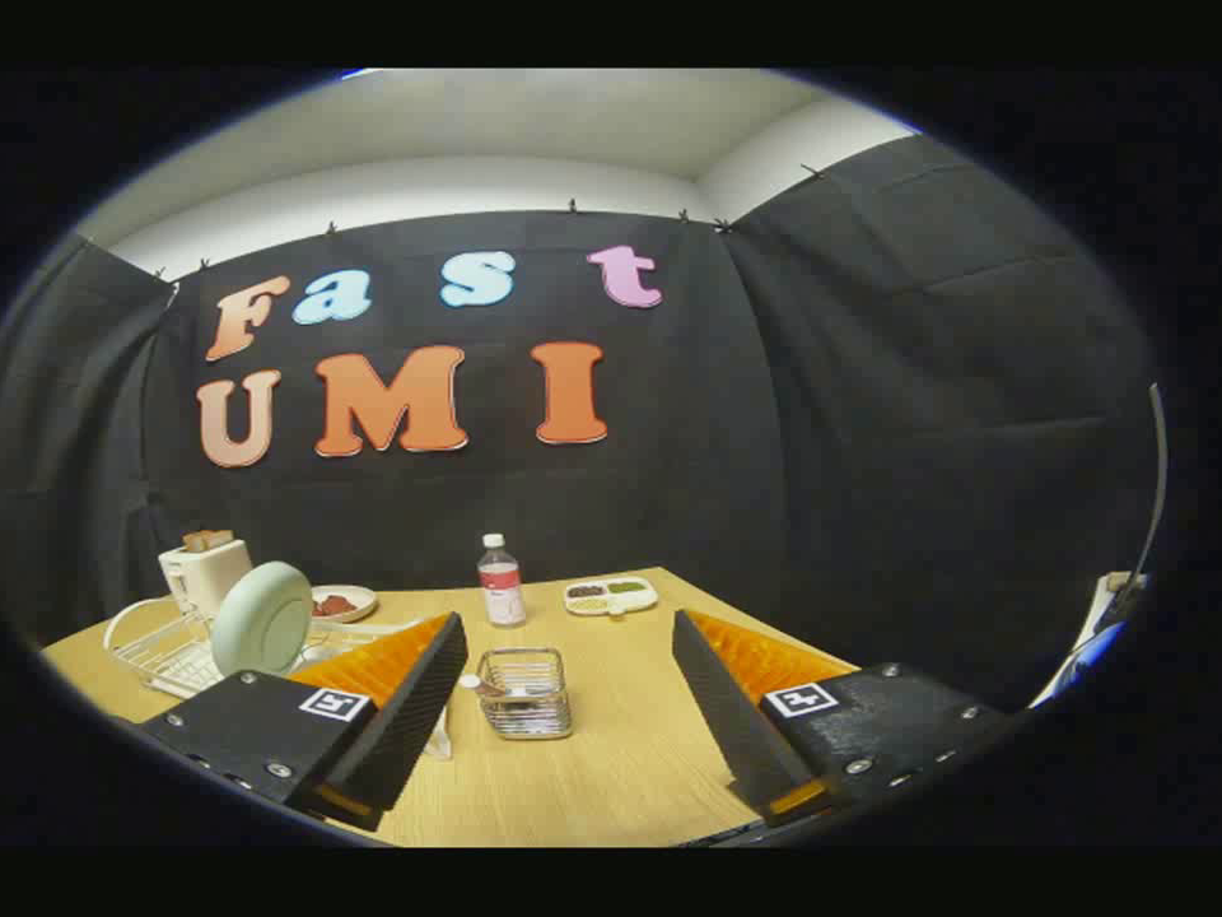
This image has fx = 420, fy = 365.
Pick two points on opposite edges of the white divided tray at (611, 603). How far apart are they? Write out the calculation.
True size ≈ 17.0 cm
Edges: (563, 600), (657, 593)
Apparent size = √((657 − 563)² + (600 − 593)²) = 94 px
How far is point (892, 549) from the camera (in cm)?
62.1
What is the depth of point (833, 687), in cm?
6.7
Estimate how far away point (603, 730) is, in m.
0.349
